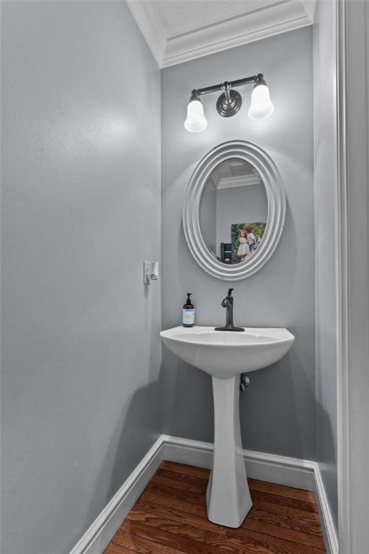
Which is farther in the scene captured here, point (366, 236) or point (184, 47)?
point (184, 47)

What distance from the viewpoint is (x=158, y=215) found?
5.73ft

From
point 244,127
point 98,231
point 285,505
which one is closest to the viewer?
point 98,231

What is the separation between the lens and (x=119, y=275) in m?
1.29

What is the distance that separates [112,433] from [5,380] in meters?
0.62

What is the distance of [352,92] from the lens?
850mm

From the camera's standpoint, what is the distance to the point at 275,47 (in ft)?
5.16

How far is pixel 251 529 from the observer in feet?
4.01

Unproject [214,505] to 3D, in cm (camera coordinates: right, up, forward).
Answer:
(13, -98, 127)

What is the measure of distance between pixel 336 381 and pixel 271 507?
771 millimetres

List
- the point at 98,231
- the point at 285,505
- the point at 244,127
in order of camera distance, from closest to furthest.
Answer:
the point at 98,231 < the point at 285,505 < the point at 244,127

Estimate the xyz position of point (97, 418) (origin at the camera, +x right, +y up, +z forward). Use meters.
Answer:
(-0.33, -0.53, 1.11)

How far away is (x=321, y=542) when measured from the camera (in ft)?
3.80

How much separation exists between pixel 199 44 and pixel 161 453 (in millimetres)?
2332

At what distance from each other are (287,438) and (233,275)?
88 cm

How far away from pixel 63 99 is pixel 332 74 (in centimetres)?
91

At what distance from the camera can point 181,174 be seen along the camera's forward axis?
1.74m

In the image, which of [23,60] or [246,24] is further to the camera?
[246,24]

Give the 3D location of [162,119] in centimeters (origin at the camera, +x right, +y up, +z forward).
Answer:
(-13, 96, 179)

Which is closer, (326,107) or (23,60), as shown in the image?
(23,60)

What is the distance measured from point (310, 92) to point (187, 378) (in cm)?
165

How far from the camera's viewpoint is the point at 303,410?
1.49m

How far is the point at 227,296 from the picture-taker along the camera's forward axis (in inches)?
60.1
